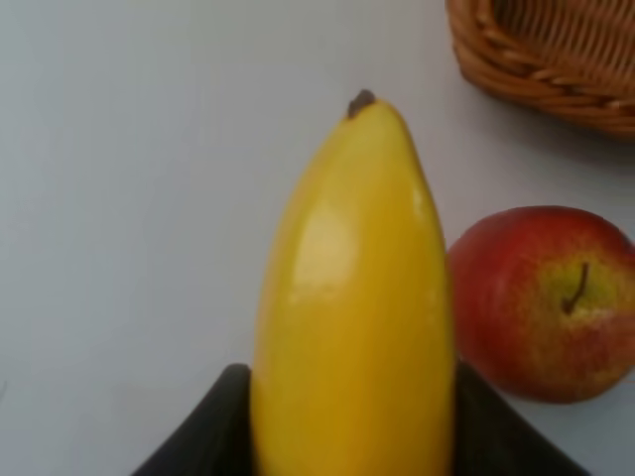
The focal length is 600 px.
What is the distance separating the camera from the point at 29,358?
234 mm

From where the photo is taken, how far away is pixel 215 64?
0.26m

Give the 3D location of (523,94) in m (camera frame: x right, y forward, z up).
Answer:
(0.071, 0.216, 0.052)

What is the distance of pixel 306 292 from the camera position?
82mm

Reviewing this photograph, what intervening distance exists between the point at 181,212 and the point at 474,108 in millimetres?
145

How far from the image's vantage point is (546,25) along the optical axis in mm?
279

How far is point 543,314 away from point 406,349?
0.15 metres

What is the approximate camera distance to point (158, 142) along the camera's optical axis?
249 millimetres

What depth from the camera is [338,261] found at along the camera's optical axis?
0.267ft

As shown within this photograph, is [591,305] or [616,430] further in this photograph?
[616,430]

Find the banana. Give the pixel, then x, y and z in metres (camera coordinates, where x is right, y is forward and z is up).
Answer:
(351, 297), at (0.004, 0.080, -0.007)

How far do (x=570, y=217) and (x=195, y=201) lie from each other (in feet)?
0.48

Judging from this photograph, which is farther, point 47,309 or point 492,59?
point 47,309

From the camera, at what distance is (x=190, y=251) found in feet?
0.82

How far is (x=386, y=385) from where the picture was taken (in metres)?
0.08

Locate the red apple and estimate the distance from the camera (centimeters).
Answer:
[542, 297], 21.6 centimeters

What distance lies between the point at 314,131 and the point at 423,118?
53 millimetres

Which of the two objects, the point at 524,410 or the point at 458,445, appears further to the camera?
the point at 524,410

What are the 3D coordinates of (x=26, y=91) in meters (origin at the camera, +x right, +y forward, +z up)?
(-0.116, 0.237, 0.058)
